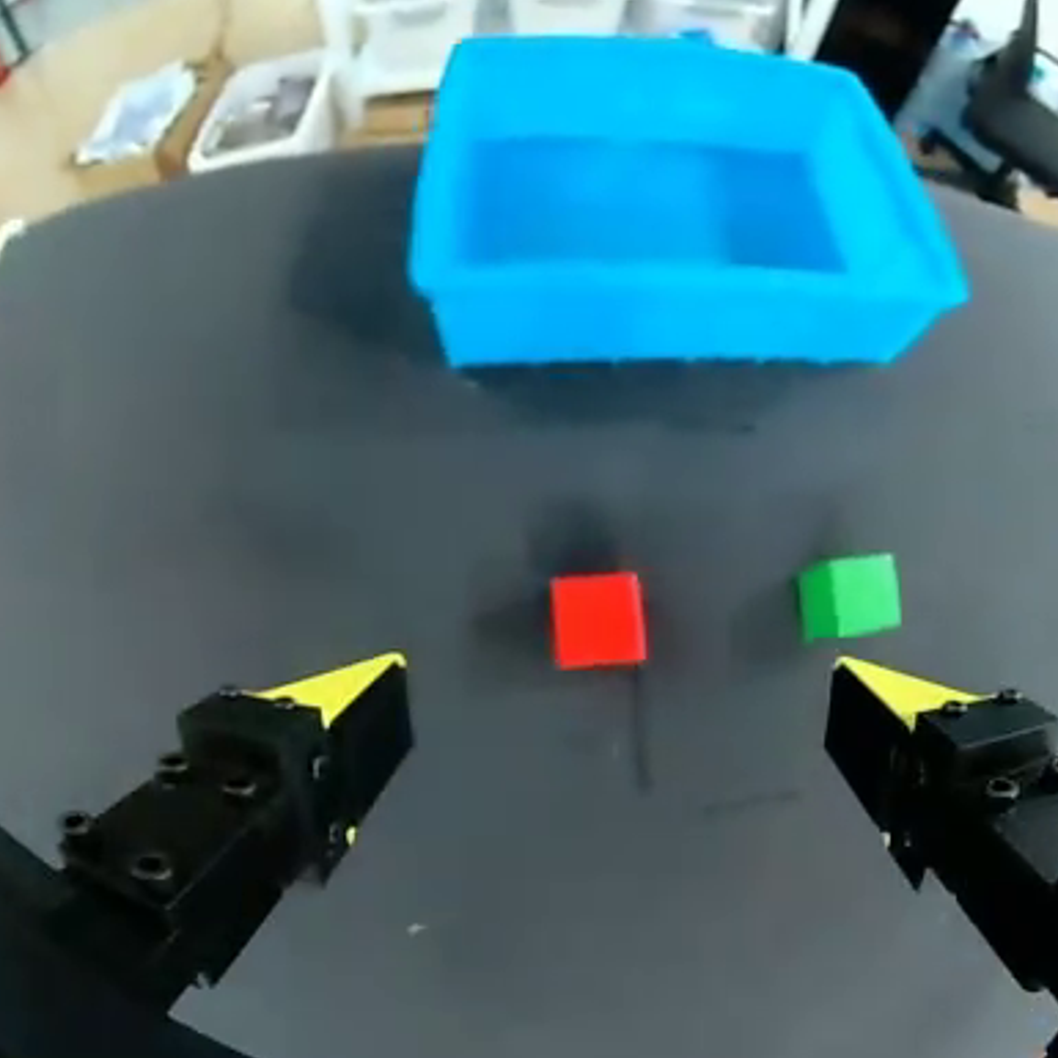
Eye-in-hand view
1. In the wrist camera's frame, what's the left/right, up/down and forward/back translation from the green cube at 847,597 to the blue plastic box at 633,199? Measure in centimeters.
8.0 cm left, 19.3 cm up and 8.7 cm forward
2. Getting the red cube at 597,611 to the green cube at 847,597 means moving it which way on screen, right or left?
right
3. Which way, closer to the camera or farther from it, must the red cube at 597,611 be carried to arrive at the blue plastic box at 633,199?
farther
